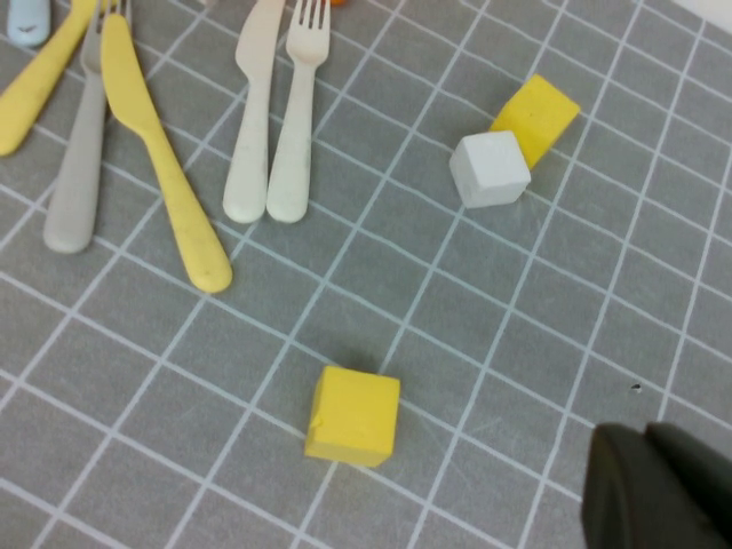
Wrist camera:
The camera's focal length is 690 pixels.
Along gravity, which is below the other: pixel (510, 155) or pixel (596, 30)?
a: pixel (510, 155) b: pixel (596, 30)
b
